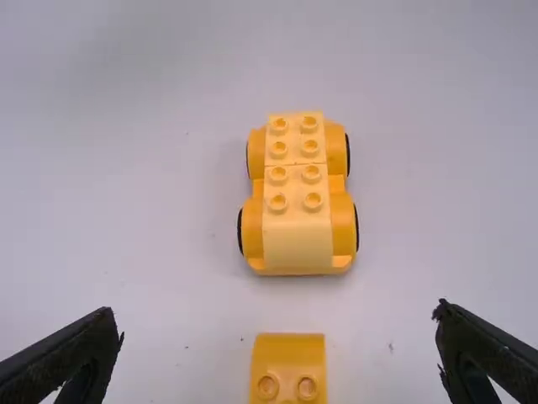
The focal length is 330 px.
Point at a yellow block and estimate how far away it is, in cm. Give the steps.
Location: (288, 370)
Endpoints: (250, 368), (325, 368)
Span in pixels = 325 - 250 = 75 px
True span ≈ 3.1 cm
Depth = focal length · true span / span in pixels = 330 · 3.1 / 75 = 13.6 cm
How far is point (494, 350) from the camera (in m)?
0.070
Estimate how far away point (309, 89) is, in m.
0.251
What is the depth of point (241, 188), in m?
0.211
